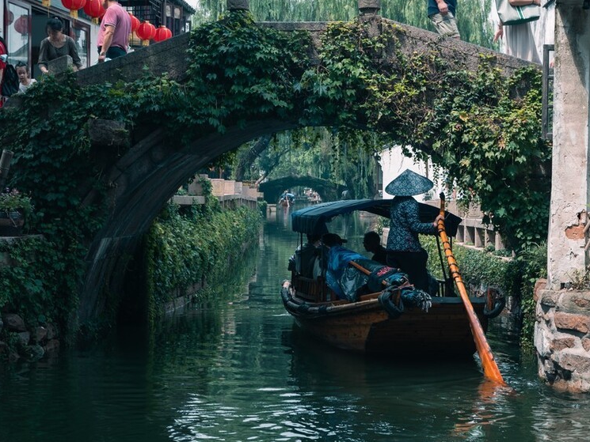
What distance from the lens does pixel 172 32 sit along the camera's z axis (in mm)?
25227

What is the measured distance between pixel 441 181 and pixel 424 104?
241cm

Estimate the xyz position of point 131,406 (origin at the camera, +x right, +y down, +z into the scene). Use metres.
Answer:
(-1.60, 1.81, 10.36)

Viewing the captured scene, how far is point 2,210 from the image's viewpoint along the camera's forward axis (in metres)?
12.8

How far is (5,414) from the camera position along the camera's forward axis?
958cm

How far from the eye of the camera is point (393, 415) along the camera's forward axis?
9.89 metres

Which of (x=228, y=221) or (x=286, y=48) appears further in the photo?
(x=228, y=221)

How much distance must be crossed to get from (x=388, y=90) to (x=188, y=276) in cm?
804

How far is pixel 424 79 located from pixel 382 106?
2.16 feet

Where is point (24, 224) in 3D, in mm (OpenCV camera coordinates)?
(-3318, 47, 12986)

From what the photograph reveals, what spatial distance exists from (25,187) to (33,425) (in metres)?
5.07

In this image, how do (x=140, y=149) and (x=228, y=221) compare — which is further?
(x=228, y=221)

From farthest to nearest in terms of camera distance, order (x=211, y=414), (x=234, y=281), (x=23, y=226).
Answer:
1. (x=234, y=281)
2. (x=23, y=226)
3. (x=211, y=414)

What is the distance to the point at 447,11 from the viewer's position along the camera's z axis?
1384 cm

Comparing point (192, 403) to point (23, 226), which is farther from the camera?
point (23, 226)

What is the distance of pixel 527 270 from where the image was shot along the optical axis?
12.9 meters

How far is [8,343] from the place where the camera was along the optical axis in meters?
12.2

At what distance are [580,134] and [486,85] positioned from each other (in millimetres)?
2946

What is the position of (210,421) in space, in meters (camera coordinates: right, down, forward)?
(-0.77, 1.82, 9.65)

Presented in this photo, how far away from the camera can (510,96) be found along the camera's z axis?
1318 cm

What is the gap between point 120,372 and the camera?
12.4 m

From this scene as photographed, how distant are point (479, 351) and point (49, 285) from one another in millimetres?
5361

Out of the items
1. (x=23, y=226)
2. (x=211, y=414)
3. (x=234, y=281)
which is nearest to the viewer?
(x=211, y=414)
